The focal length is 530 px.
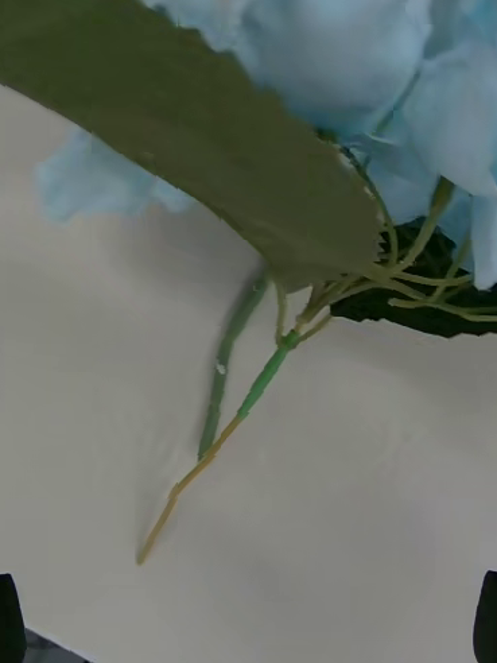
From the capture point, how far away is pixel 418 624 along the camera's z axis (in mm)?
275

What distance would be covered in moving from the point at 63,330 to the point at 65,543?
0.405 ft

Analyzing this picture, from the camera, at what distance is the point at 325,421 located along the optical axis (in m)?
0.234

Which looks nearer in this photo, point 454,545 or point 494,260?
point 494,260

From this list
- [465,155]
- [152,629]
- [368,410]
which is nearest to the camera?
[465,155]

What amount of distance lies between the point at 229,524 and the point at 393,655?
12.0 centimetres

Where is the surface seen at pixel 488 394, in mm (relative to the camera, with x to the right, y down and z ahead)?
(100, 26, 222)

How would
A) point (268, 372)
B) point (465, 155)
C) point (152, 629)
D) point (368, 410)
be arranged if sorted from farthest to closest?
point (152, 629), point (368, 410), point (268, 372), point (465, 155)

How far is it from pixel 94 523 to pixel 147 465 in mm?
49

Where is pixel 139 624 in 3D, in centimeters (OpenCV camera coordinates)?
(-6.1, 16.5, 29.5)

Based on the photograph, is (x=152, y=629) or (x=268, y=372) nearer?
(x=268, y=372)

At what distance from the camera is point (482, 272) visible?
109 mm

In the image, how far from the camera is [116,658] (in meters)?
0.308

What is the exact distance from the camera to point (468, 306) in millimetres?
141

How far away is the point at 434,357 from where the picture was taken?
21.8cm

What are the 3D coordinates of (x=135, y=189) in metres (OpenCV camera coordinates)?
(-0.034, -0.043, 0.160)

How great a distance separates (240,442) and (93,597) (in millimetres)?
136

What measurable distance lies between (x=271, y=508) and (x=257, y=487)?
0.55 inches

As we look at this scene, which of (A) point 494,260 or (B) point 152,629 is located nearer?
(A) point 494,260

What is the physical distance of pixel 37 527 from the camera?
27.4cm

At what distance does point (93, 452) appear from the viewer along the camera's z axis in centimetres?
25.2

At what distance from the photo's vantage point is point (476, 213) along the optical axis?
10.2 centimetres
